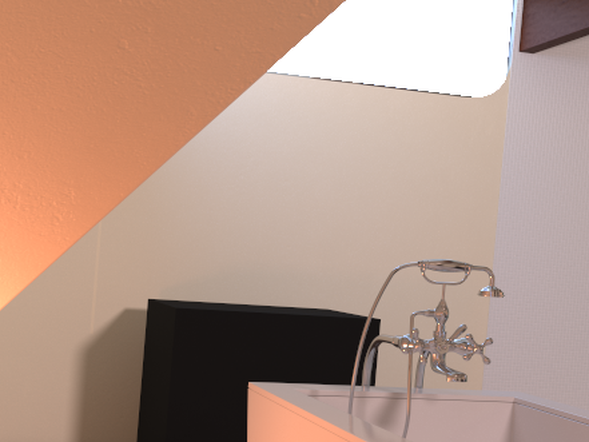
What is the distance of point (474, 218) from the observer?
20.7 feet

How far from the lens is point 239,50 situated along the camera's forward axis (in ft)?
5.52

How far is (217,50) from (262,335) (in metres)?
3.25

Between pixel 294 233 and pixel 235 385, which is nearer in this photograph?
pixel 235 385

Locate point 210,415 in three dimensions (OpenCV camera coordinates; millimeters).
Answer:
(-342, 793, 4798)

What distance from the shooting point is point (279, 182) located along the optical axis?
19.8ft

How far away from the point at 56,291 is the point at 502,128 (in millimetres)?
2483

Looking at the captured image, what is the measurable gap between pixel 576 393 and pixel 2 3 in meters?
5.38

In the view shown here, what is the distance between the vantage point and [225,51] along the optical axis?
66.3 inches

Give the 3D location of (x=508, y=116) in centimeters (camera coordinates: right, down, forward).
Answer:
(115, -56, 636)

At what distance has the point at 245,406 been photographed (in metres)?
4.83

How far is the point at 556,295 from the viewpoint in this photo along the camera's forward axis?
641 cm

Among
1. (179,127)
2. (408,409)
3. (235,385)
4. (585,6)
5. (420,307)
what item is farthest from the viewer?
(420,307)

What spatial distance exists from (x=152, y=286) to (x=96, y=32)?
428cm

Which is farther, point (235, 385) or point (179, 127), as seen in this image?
point (235, 385)

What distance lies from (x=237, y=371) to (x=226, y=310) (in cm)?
25

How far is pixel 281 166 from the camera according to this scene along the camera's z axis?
604 centimetres

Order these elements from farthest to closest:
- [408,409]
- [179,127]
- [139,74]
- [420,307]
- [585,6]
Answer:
[420,307] > [585,6] > [408,409] > [179,127] > [139,74]

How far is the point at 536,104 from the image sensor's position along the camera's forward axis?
641 centimetres

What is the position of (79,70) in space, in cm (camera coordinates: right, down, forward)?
(-30, -21, 170)

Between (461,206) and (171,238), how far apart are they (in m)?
1.55

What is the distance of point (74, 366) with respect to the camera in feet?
18.9

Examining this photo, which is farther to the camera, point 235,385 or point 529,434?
point 235,385
